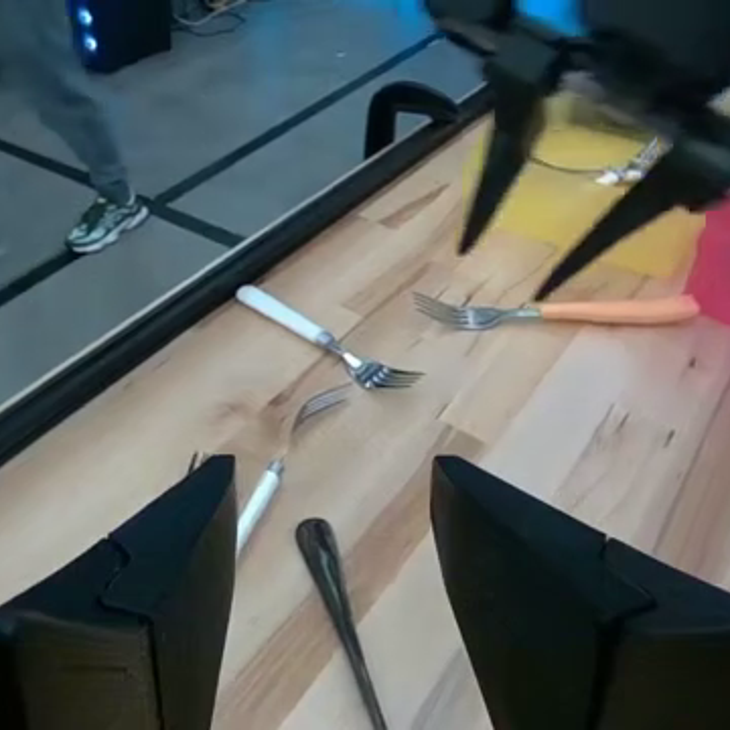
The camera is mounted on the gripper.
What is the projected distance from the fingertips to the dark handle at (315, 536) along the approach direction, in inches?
8.0
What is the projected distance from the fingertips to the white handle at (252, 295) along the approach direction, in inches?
15.4
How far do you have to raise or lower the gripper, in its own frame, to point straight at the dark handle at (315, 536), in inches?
down 5.8
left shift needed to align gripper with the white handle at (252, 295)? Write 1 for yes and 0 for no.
1
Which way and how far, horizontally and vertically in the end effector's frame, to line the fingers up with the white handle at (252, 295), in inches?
left 1.1 / down 2.4
